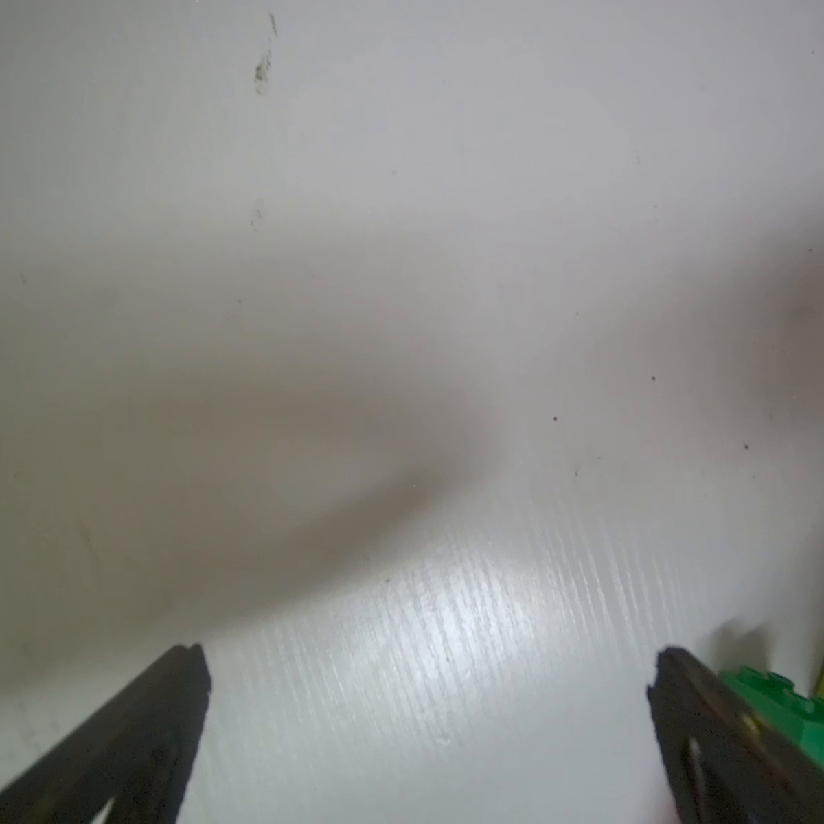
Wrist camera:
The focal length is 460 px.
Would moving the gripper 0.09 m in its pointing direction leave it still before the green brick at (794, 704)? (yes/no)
No

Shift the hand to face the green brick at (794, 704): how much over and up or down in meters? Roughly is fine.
0.13 right, 0.07 down

